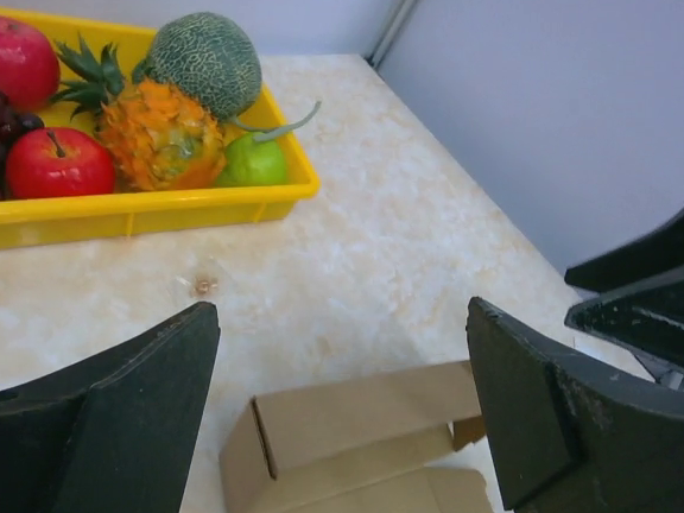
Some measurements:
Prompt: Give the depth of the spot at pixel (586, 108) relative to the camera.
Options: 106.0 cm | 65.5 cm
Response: 65.5 cm

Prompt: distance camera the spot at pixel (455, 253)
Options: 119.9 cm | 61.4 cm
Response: 61.4 cm

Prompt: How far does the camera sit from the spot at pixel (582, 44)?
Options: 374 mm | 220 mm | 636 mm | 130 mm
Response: 636 mm

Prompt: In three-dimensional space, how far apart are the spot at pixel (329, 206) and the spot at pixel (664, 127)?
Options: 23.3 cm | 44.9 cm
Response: 44.9 cm

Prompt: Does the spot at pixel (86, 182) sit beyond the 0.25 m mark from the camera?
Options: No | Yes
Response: Yes

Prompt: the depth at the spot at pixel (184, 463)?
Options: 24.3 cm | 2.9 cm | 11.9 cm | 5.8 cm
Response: 11.9 cm

